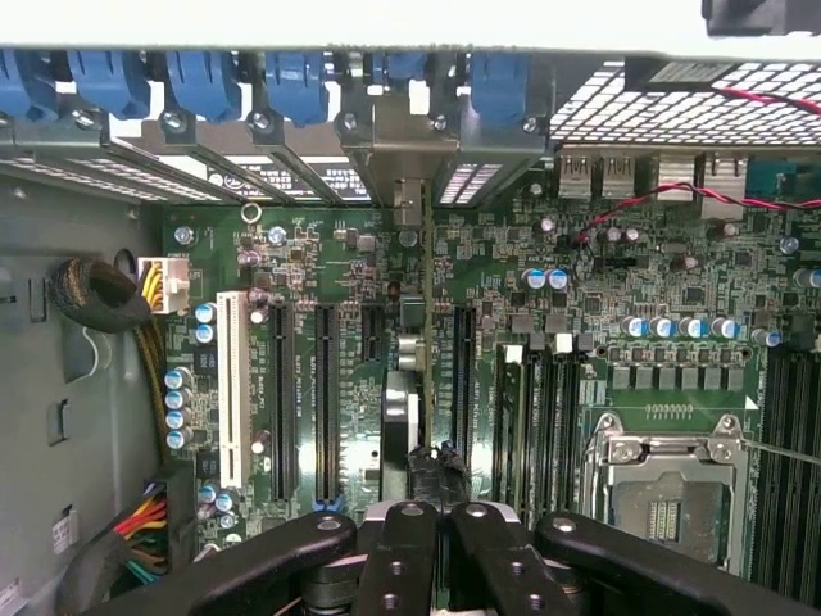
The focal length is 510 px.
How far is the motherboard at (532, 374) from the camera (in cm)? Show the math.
Physical size ≈ 27.5 cm
Edge pixels: (168, 353), (770, 388)
Apparent size = √((770 − 168)² + (388 − 353)²) = 603 px
Distance = focal length × physical size ÷ apparent size = 510 × 27.5 ÷ 603 = 23.3 cm
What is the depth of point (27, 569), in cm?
15.9
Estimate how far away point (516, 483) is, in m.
0.23
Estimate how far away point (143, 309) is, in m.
0.19
